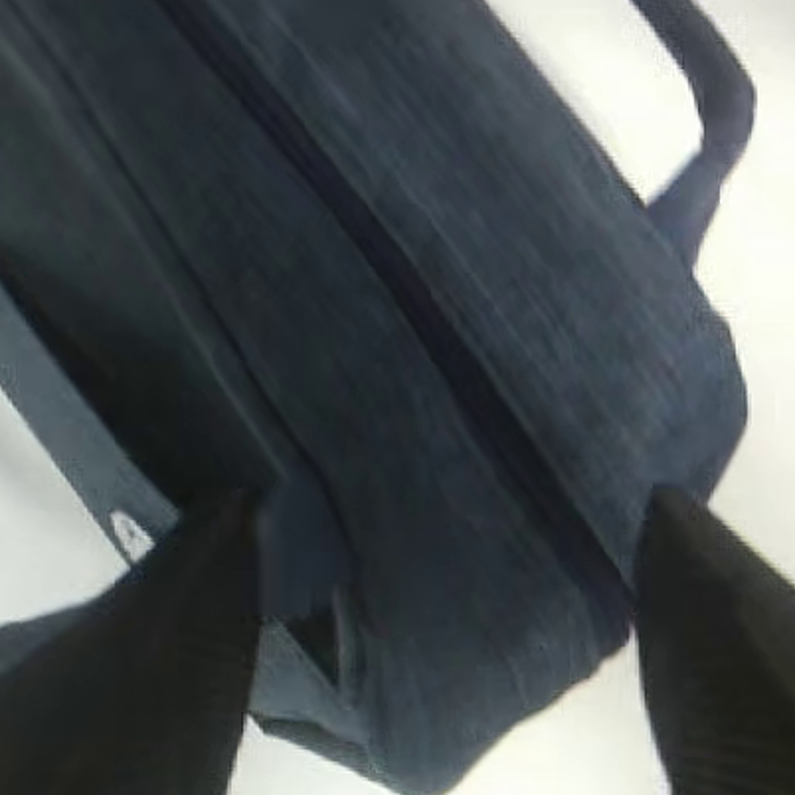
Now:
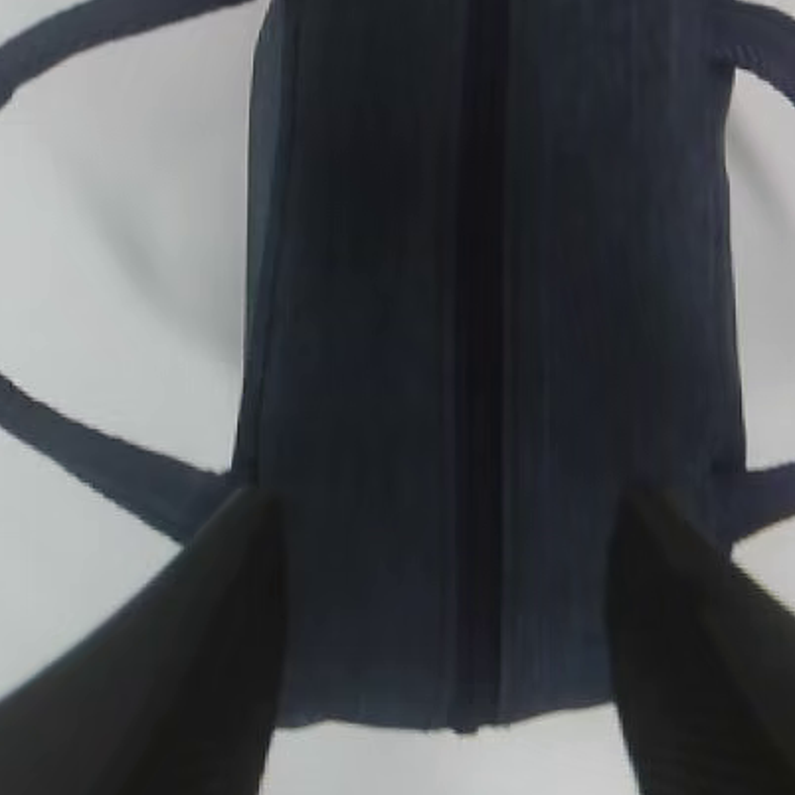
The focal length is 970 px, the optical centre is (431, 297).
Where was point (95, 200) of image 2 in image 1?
out of view
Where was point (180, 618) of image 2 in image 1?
on the gripper
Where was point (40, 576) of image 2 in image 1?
out of view
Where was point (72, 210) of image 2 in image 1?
out of view
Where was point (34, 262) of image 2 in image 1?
out of view
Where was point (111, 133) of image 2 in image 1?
out of view
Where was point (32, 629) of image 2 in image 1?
out of view
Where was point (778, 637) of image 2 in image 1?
on the gripper
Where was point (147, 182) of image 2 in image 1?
out of view
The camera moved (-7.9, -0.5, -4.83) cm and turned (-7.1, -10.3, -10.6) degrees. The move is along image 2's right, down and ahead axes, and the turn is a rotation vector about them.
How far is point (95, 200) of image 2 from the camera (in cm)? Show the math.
Same point in image 1: out of view, so can't triangulate
Depth by eye ≈ 39.4 cm
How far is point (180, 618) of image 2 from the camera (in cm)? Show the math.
Same point in image 1: it moves with the camera, so can't triangulate
Depth by eye ≈ 8.8 cm
